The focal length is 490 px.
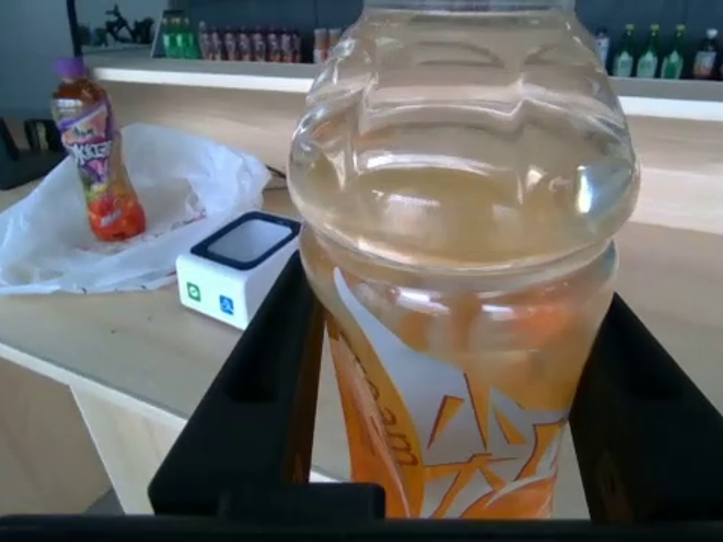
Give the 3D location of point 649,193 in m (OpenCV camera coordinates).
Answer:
(0.360, -0.097, 0.589)

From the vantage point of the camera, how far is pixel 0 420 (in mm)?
1195

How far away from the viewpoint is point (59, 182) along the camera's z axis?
657 mm

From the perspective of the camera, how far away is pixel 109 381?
0.431 meters

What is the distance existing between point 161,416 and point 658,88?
58.9 centimetres

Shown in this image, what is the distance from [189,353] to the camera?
1.488ft

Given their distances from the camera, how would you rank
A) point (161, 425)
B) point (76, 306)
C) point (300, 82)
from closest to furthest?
1. point (161, 425)
2. point (76, 306)
3. point (300, 82)

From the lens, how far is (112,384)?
0.427 m

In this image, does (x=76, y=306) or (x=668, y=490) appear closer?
(x=668, y=490)

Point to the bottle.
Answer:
(457, 226)

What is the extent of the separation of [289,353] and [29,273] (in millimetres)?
598

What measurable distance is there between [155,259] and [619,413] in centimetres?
54.8

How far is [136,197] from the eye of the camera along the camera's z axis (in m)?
0.691

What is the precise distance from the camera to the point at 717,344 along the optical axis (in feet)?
1.312

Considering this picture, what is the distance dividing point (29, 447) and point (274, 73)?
1.114m

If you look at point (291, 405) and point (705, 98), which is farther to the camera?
point (705, 98)

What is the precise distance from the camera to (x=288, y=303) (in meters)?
0.103

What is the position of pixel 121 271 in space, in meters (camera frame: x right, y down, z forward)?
(-0.250, 0.001, 0.543)
